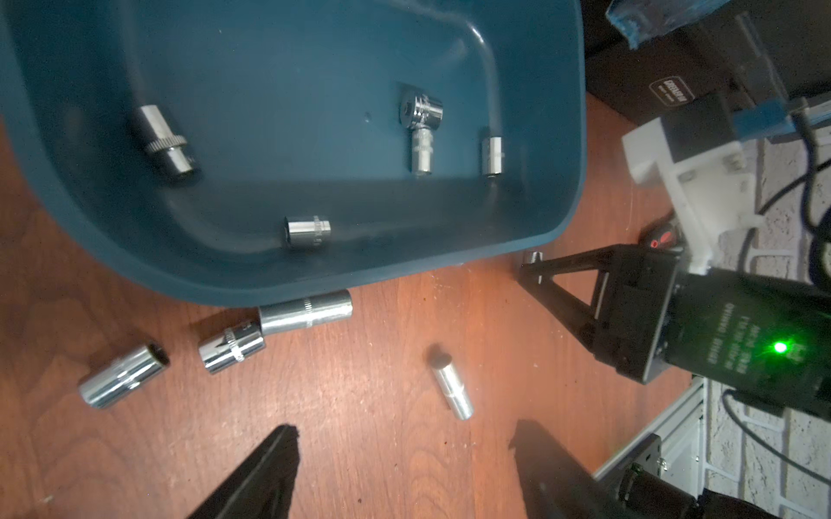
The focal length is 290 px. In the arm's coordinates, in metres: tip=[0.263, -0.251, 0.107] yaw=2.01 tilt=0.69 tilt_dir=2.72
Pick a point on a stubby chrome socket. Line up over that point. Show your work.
Stubby chrome socket: at (231, 348)
Going straight down, the gripper lands at: (327, 345)
Offset right in the picture ≈ -0.050 m
Offset up in the picture ≈ 0.012 m
Picture right, in the arm's axes = (cos(yaw), sin(yaw)) = (cos(2.01), sin(2.01)) = (-0.425, 0.905)
Picture up, in the arm's axes = (-sin(yaw), cos(yaw)) = (-0.905, -0.425)
Move = offset right × picture right + offset up × picture up = -0.050 × (-0.425, 0.905) + 0.012 × (-0.905, -0.425) = (0.010, -0.050) m
Target = tip + move = (0.263, -0.251) + (0.010, -0.050) = (0.273, -0.301) m
Length of the move = √(0.010² + (-0.050)²) = 0.051 m
Already lined up (within 0.02 m)? 0.051 ≥ 0.02, so no
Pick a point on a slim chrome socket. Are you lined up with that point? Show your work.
Slim chrome socket: at (452, 381)
Going straight down, the gripper lands at: (327, 345)
Offset right in the picture ≈ 0.086 m
Offset up in the picture ≈ -0.035 m
Picture right, in the arm's axes = (cos(yaw), sin(yaw)) = (cos(2.01), sin(2.01)) = (-0.425, 0.905)
Picture up, in the arm's axes = (-sin(yaw), cos(yaw)) = (-0.905, -0.425)
Move = offset right × picture right + offset up × picture up = 0.086 × (-0.425, 0.905) + (-0.035) × (-0.905, -0.425) = (-0.005, 0.093) m
Target = tip + move = (0.263, -0.251) + (-0.005, 0.093) = (0.258, -0.158) m
Length of the move = √((-0.005)² + 0.093²) = 0.093 m
Lined up (within 0.02 m)? 0.093 ≥ 0.02, so no
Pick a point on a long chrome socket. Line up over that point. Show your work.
Long chrome socket: at (306, 312)
Going straight down, the gripper lands at: (327, 345)
Offset right in the picture ≈ -0.016 m
Offset up in the picture ≈ 0.024 m
Picture right, in the arm's axes = (cos(yaw), sin(yaw)) = (cos(2.01), sin(2.01)) = (-0.425, 0.905)
Picture up, in the arm's axes = (-sin(yaw), cos(yaw)) = (-0.905, -0.425)
Move = offset right × picture right + offset up × picture up = -0.016 × (-0.425, 0.905) + 0.024 × (-0.905, -0.425) = (-0.015, -0.025) m
Target = tip + move = (0.263, -0.251) + (-0.015, -0.025) = (0.248, -0.276) m
Length of the move = √((-0.015)² + (-0.025)²) = 0.029 m
Already lined up (within 0.02 m)? 0.029 ≥ 0.02, so no
